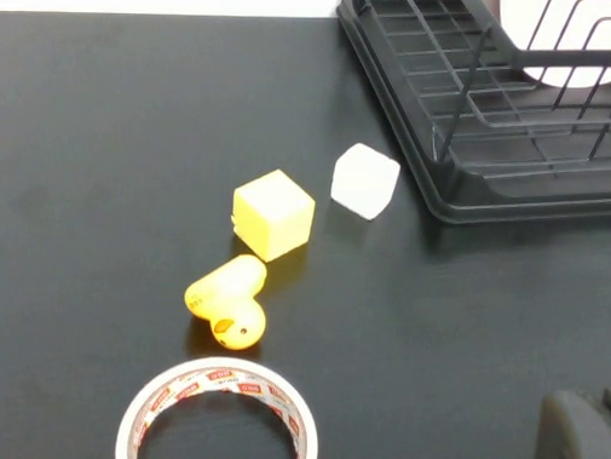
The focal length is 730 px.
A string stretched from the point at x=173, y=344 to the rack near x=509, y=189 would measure 10.2 inches.
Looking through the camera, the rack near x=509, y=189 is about 20.2 inches away.
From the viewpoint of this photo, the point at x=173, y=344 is 15.9 inches away.
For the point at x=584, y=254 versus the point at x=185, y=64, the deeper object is the point at x=185, y=64.
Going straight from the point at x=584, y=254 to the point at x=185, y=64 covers 13.8 inches.
